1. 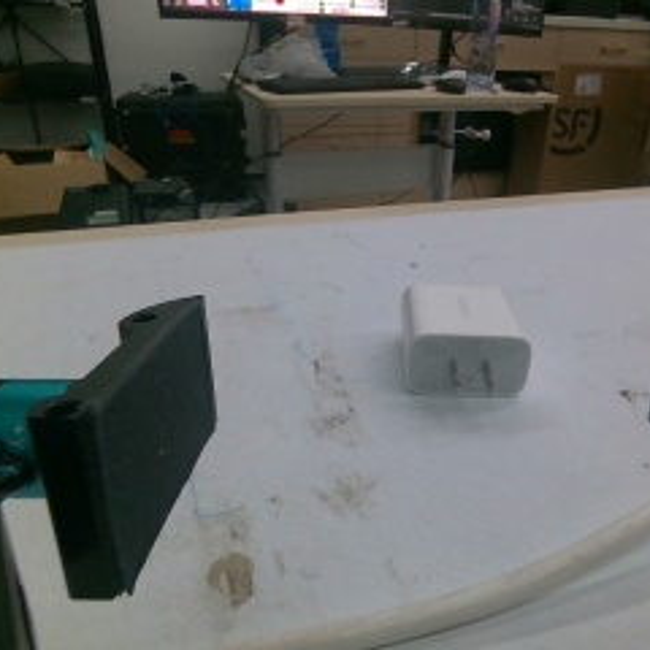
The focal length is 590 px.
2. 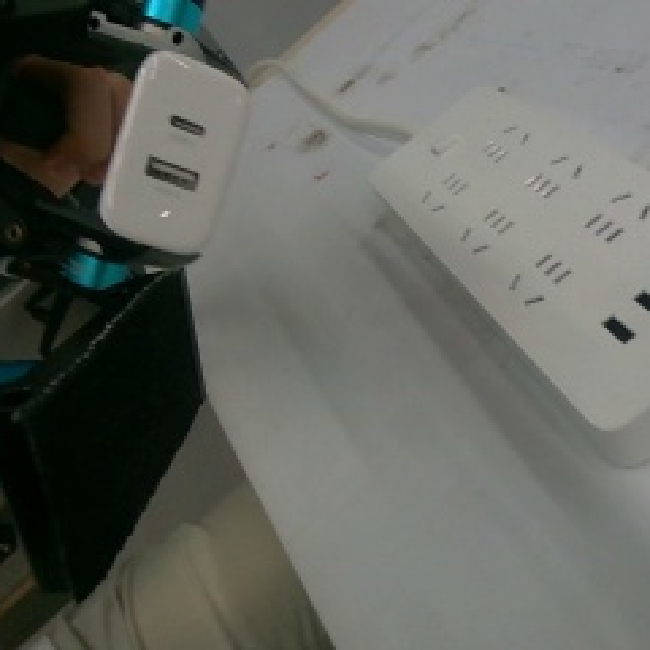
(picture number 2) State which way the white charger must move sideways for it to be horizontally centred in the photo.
right
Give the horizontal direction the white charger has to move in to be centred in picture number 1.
left
